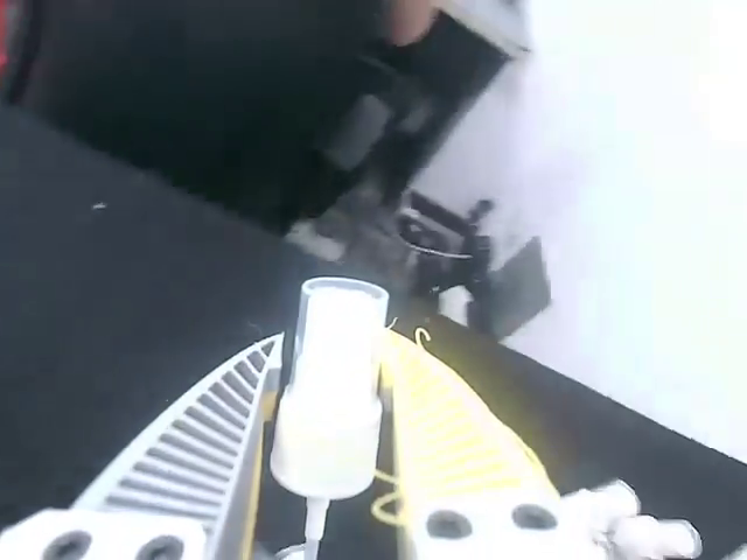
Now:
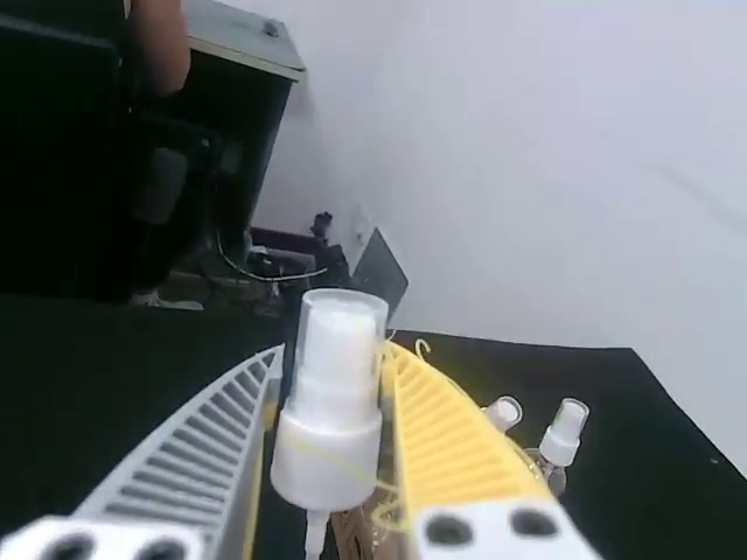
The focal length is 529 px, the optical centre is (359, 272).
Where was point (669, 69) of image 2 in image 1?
out of view
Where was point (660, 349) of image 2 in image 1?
out of view
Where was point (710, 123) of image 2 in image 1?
out of view
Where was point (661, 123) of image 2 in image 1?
out of view
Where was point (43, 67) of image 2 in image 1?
out of view
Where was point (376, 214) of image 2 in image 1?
[545, 221]
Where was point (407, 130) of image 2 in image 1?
[617, 147]
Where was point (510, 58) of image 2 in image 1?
out of view
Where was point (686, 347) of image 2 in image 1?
out of view
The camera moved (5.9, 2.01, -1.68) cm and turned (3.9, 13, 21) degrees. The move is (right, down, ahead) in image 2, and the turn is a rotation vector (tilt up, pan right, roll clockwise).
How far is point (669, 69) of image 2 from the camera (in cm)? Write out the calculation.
In image 1: out of view, so can't triangulate
Depth ≈ 71.9 cm
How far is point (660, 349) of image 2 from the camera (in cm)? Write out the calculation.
In image 1: out of view, so can't triangulate
Depth ≈ 73.7 cm
